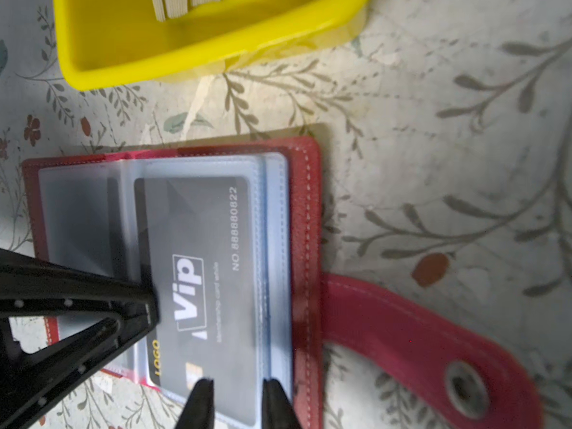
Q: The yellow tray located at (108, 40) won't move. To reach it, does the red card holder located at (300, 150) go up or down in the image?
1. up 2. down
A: 1. up
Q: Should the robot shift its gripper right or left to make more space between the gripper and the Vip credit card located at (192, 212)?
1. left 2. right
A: 2. right
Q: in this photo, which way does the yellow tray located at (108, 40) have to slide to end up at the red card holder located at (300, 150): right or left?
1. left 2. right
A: 2. right
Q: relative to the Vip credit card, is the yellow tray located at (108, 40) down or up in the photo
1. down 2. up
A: 2. up
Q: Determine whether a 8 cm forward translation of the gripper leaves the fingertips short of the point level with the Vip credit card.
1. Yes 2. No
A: 2. No
